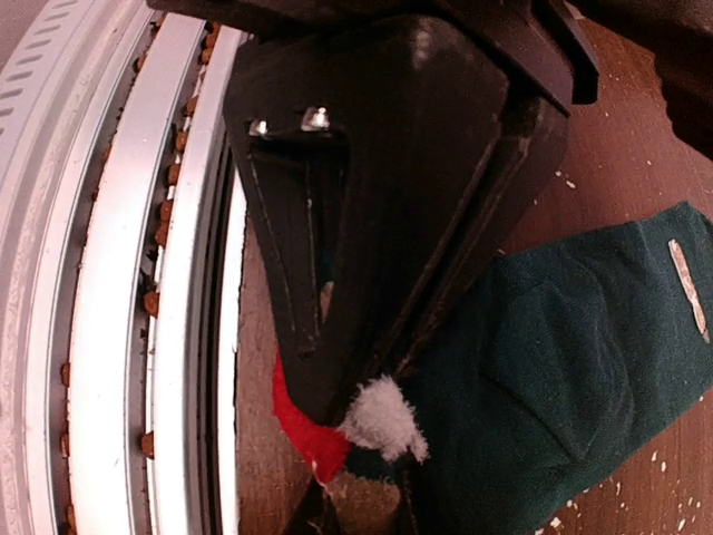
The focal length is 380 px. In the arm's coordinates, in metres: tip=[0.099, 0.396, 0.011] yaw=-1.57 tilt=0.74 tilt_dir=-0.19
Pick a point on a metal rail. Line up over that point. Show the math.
Metal rail: at (107, 463)
Going straight down, the gripper lands at: (367, 468)
Error right in the image: about -0.076 m
Error up in the image: about -0.005 m
Image right, in the arm's axes = (cos(yaw), sin(yaw)) = (cos(-1.57), sin(-1.57)) = (0.001, -1.000)
Image up, in the arm's axes = (-sin(yaw), cos(yaw)) = (1.000, 0.001)
Move = error right * image right + error up * image up = -0.076 * (0.001, -1.000) + (-0.005) * (1.000, 0.001) = (-0.005, 0.076) m
New position = tip + move = (0.099, 0.396) + (-0.005, 0.076) = (0.094, 0.472) m
Length of the move = sqrt((-0.005)^2 + 0.076^2) = 0.076 m
Lined up before moving (within 0.02 m)? 0.076 >= 0.02, so no
